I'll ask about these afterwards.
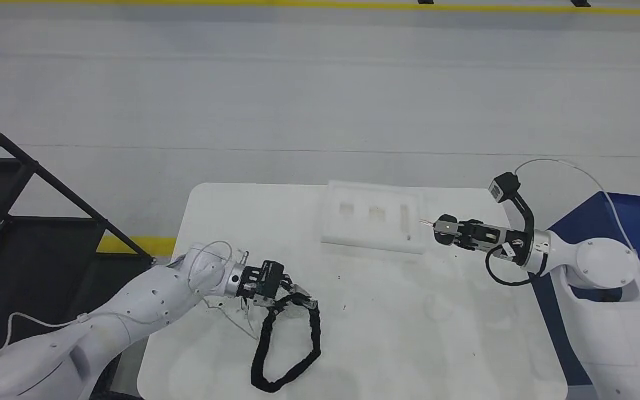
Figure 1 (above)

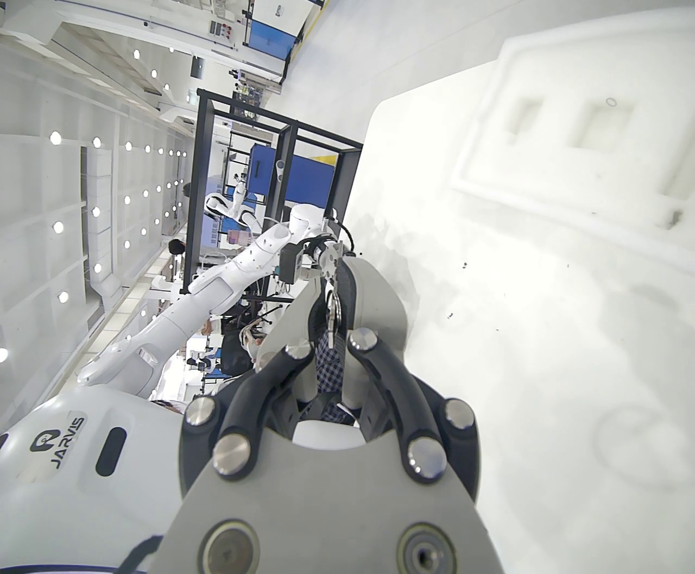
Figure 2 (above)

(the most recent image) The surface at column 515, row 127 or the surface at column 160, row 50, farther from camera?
the surface at column 160, row 50
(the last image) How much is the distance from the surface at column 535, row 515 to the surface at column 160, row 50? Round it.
approximately 7.8 metres
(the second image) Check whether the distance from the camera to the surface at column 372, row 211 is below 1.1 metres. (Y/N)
Y
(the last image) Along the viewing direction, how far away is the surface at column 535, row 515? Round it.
approximately 0.3 metres
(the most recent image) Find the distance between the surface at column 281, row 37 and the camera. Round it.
approximately 4.0 metres
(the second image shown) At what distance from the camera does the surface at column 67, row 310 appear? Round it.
approximately 4.2 metres
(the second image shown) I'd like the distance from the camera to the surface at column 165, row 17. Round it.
approximately 3.4 metres
